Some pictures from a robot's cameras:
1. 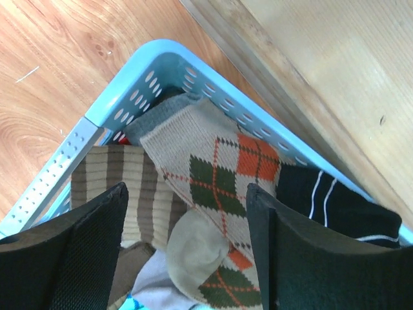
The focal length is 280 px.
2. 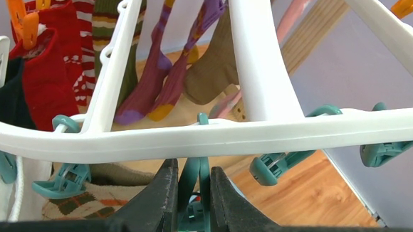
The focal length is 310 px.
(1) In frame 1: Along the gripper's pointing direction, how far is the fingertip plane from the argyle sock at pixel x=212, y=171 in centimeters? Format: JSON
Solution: {"value_cm": 2.3}
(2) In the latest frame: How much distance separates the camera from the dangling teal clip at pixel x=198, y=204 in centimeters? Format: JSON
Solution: {"value_cm": 13.6}
